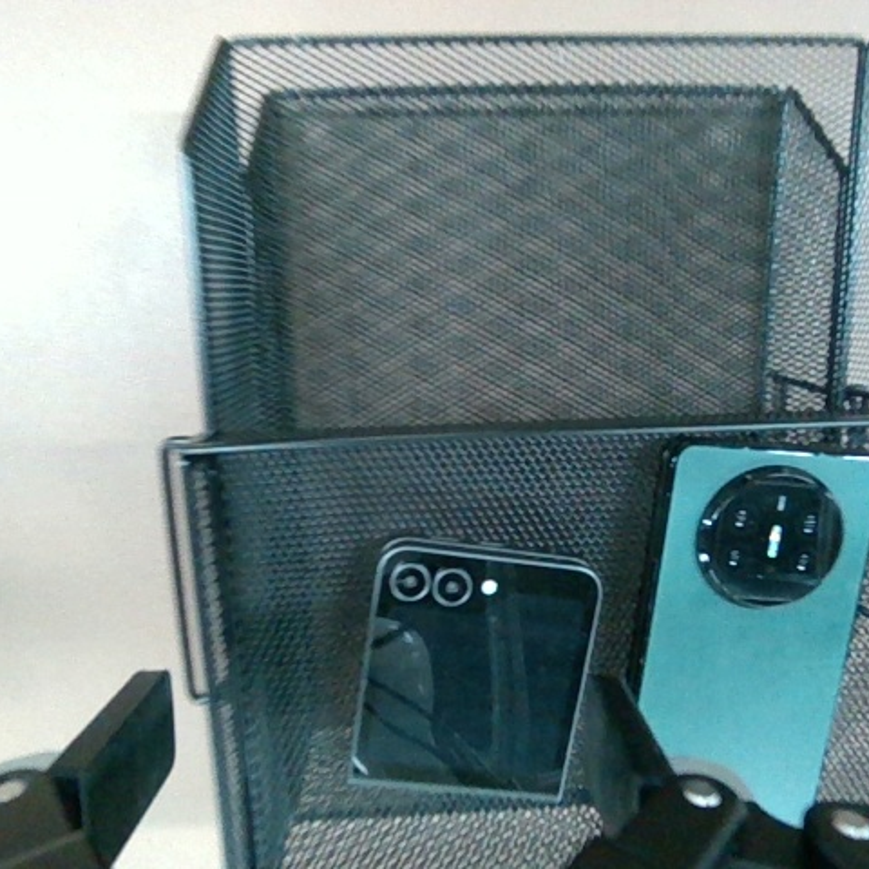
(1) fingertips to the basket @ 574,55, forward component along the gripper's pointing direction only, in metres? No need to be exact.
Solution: 0.14 m
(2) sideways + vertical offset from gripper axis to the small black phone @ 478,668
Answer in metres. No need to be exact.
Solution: right: 0.03 m, down: 0.02 m
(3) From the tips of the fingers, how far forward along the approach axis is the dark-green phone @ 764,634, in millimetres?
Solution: 62 mm
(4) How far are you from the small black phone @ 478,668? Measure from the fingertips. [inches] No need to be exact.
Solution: 3 in
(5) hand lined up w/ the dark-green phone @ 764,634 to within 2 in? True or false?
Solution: false
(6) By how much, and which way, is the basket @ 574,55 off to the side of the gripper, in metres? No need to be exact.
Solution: right: 0.07 m
